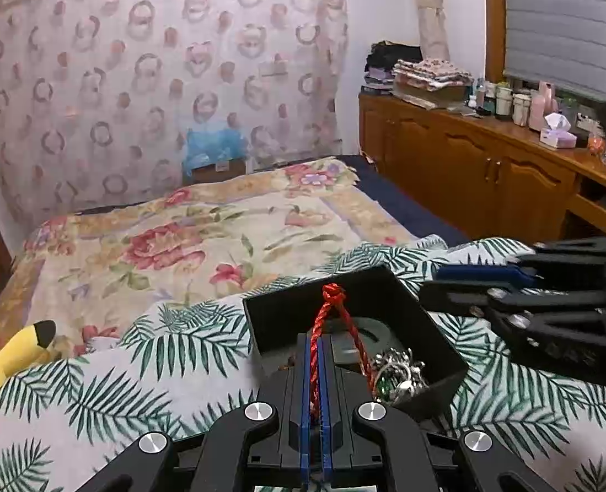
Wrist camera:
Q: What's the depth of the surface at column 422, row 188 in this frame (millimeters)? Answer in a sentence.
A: The depth is 1791 mm.
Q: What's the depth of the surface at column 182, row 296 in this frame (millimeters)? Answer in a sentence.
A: The depth is 792 mm.
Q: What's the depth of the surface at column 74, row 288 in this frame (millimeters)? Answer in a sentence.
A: The depth is 820 mm.
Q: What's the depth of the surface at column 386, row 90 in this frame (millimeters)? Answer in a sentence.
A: The depth is 1906 mm.
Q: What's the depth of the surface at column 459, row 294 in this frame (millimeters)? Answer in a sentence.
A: The depth is 159 mm.
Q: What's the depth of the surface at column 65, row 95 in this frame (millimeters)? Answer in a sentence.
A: The depth is 1415 mm.
